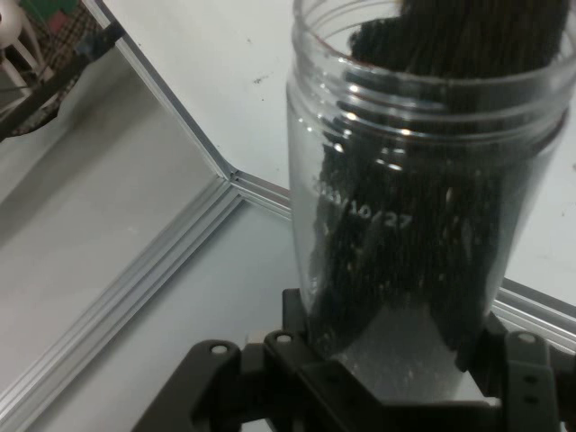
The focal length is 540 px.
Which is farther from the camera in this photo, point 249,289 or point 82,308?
point 82,308

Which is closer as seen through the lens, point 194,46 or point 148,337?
point 194,46

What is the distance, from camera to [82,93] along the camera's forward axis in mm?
2166

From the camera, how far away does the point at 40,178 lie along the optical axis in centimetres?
179.0

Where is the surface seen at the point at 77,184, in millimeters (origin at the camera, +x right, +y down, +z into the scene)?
(-633, -96, 1650)

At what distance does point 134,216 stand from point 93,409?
54.4 cm

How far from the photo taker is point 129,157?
5.302 ft

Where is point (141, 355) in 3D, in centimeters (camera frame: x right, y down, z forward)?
(-26.6, 25.3, 99.3)

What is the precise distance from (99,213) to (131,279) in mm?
470

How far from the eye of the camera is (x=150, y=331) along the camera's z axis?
1.024 meters

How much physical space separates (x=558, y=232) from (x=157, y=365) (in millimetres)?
738

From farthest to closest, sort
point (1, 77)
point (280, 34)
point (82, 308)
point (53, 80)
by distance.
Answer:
1. point (1, 77)
2. point (82, 308)
3. point (53, 80)
4. point (280, 34)

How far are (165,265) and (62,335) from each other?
22.3 cm

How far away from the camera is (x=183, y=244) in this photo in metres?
1.113

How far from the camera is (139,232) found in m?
1.319

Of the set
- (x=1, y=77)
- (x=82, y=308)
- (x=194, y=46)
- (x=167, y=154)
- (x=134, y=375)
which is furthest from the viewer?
(x=1, y=77)

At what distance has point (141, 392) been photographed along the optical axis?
3.058 ft

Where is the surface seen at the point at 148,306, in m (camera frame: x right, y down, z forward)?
(-0.276, 0.178, 1.075)

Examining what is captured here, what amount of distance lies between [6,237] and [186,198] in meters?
0.656

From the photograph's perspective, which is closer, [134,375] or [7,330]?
[134,375]

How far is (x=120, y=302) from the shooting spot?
3.428 ft

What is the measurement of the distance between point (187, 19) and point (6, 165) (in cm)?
168.8

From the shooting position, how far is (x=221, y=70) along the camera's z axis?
0.627 meters
